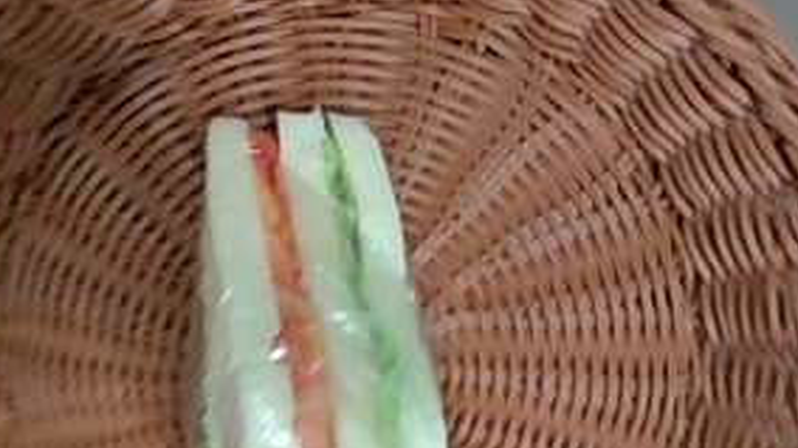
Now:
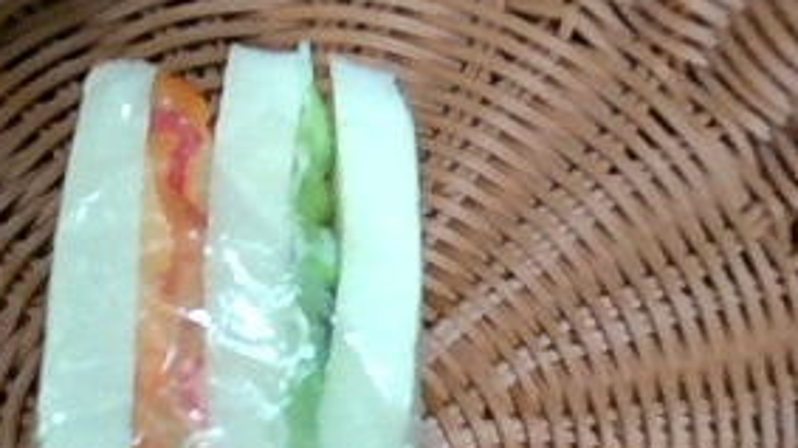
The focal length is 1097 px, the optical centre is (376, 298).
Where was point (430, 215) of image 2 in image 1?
[400, 183]
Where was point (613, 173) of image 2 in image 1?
[522, 141]
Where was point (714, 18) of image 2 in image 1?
[576, 33]
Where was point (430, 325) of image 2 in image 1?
[409, 256]
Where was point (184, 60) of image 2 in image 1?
[230, 94]
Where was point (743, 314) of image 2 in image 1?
[622, 228]
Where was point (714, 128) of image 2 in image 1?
[590, 103]
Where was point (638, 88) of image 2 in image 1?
[534, 82]
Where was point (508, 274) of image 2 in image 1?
[456, 216]
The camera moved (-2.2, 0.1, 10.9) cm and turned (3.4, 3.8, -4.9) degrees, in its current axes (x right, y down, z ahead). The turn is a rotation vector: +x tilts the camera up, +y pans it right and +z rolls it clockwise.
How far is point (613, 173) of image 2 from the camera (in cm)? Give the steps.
Same point in image 1: (522, 141)
Lens distortion: small
Without the rotation = (522, 141) rotated by (-3.4, -3.8, 4.9) degrees = (458, 217)
Shift in x = 458 - 613 = -155 px
Pixels from centre = 458 - 376 = 82 px
Depth = (focal length * move right - pixels from centre * move ahead) / shift = (1097 * (-2.2) - 82 * 10.9) / (-155) = (-2413.4 - 893.8) / (-155) = -3307.2 / (-155) = 21.3 cm
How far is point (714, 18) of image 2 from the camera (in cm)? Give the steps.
Same point in image 1: (576, 33)
Lens distortion: small
Without the rotation = (576, 33) rotated by (-3.4, -3.8, 4.9) degrees = (518, 118)
Shift in x = 518 - 714 = -196 px
Pixels from centre = 518 - 376 = 142 px
Depth = (focal length * move right - pixels from centre * move ahead) / shift = (1097 * (-2.2) - 142 * 10.9) / (-196) = (-2413.4 - 1547.8) / (-196) = -3961.2 / (-196) = 20.2 cm
